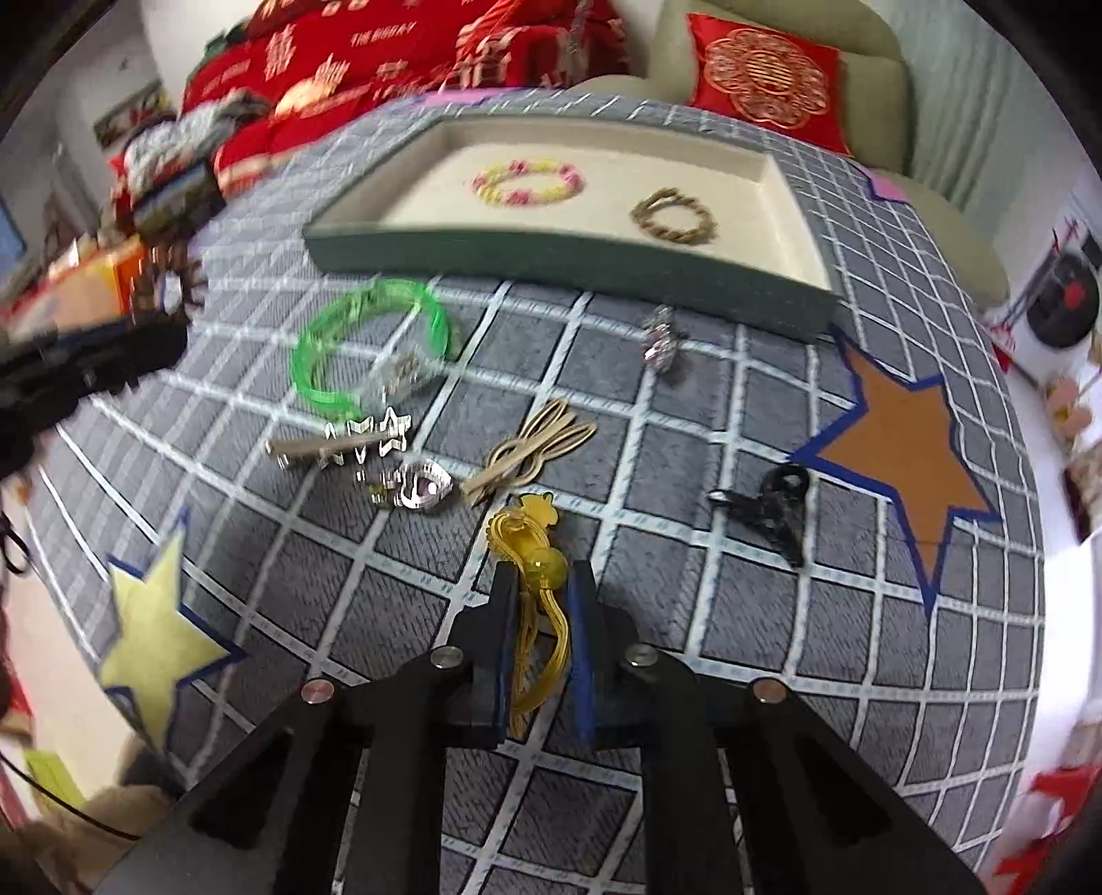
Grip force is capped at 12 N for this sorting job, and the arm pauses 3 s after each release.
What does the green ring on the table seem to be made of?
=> It seems to be made of translucent green plastic.
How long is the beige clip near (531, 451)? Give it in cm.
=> approx. 5.3 cm
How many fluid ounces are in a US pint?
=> 16 fluid ounces
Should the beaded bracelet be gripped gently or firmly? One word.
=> Gently
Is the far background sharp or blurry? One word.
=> Blurry
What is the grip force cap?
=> The grip force is capped at 12 N.
